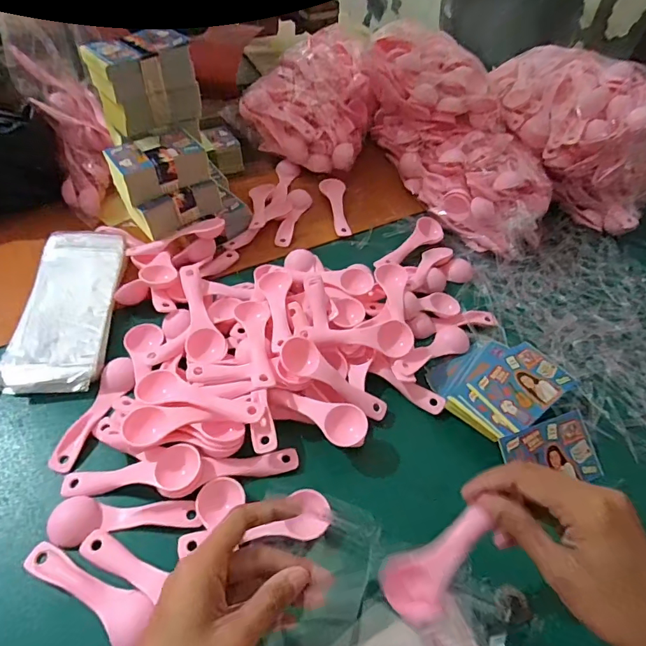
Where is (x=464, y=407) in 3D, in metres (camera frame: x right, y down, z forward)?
(0.127, 0.075, 0.395)

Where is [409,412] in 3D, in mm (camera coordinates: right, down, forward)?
(82, 85, 418)

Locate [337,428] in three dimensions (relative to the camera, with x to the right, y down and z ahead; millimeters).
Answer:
(13, 88, 371)

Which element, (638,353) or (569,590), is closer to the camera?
(569,590)

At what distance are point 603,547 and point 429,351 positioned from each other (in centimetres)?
24.2

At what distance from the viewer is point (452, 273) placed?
548 mm

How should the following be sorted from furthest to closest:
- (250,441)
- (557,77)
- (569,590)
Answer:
(557,77) → (250,441) → (569,590)

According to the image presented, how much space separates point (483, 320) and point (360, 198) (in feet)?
0.839

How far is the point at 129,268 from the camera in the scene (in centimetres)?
50.4

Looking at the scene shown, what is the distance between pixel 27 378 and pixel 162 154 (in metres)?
0.255

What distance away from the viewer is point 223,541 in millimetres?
250

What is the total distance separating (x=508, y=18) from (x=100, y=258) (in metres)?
1.360

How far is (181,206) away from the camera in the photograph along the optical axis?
493 millimetres

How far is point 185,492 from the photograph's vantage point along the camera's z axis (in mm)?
341

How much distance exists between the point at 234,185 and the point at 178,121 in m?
0.210

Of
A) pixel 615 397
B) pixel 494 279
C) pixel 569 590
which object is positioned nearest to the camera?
pixel 569 590

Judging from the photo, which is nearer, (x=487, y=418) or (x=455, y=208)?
(x=487, y=418)

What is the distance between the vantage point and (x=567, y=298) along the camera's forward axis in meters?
0.538

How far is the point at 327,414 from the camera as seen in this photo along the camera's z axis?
375 millimetres

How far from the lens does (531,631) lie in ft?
1.032

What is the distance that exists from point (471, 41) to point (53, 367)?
59.77 inches

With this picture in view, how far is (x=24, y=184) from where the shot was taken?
553mm

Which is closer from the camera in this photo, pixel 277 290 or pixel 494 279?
pixel 277 290
